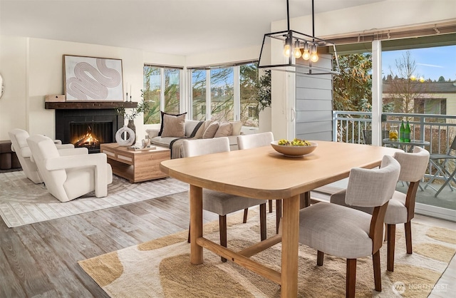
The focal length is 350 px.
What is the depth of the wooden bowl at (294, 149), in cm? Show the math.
Endpoints: (271, 146), (317, 146)
True size ≈ 35.4 cm
Size in the image = 317 - 271 = 46 px
Distance = focal length × true size / size in the image = 350 × 35.4 / 46 = 269.3 cm
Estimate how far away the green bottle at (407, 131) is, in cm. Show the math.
Endpoints: (408, 121), (407, 142)
True size ≈ 24.9 cm
Size in the image = √((408 - 407)² + (142 - 121)²) = 21 px
Distance = focal length × true size / size in the image = 350 × 24.9 / 21 = 415.0 cm
